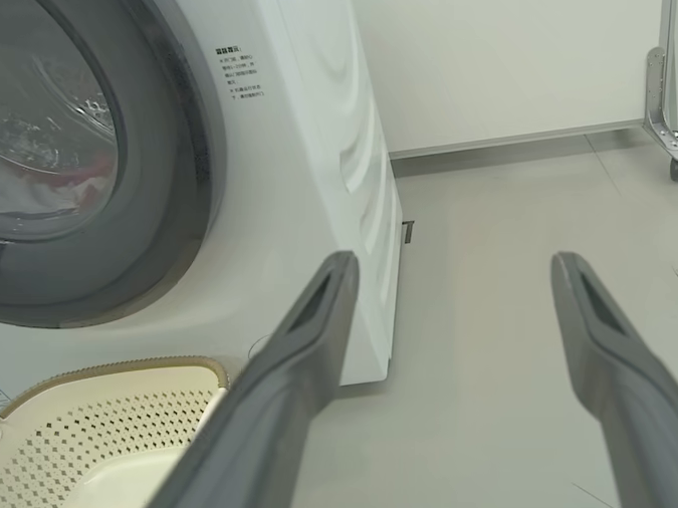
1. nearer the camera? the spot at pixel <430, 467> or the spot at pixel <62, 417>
The spot at pixel <430, 467> is in front.
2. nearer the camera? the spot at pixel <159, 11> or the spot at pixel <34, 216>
The spot at pixel <159, 11> is in front.
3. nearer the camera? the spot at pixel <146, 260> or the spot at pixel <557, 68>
The spot at pixel <146, 260> is in front.
